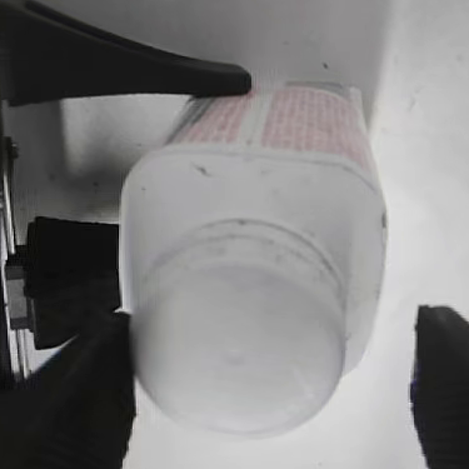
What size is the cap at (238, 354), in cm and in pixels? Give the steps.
Physical size ≈ 3.9 cm
Opposite edges: (238, 220), (238, 433)
Apparent size = 433 − 220 = 213 px
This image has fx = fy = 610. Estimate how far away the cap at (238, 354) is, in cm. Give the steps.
Distance from the camera = focal length × physical size ÷ apparent size = 610 × 3.9 ÷ 213 = 11.2 cm
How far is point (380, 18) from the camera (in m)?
0.198
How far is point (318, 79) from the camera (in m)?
0.209
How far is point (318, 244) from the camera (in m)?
0.115
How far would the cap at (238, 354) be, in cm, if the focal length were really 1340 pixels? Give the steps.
Distance from the camera = focal length × physical size ÷ apparent size = 1340 × 3.9 ÷ 213 = 24.5 cm
